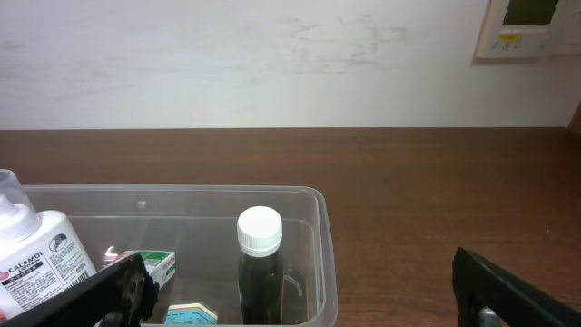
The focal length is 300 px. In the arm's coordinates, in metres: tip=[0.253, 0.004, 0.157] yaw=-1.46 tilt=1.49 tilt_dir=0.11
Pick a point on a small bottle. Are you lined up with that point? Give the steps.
Small bottle: pixel (260, 276)
Where the gripper would land if it went straight down: below the image
Gap right in the image ≈ -0.020 m
Gap up in the image ≈ 0.072 m
Image right, in the arm's axes = (cos(yaw), sin(yaw)) = (cos(-1.46), sin(-1.46)) = (0.111, -0.994)
Image up, in the arm's axes = (-sin(yaw), cos(yaw)) = (0.994, 0.111)
Move = gap right * image right + gap up * image up = -0.020 * (0.111, -0.994) + 0.072 * (0.994, 0.111) = (0.069, 0.028) m
New position = tip + move = (0.253, 0.004) + (0.069, 0.028) = (0.322, 0.032) m
Length of the move = sqrt(0.069^2 + 0.028^2) = 0.074 m
Lined up (within 0.02 m)? 0.074 >= 0.02, so no
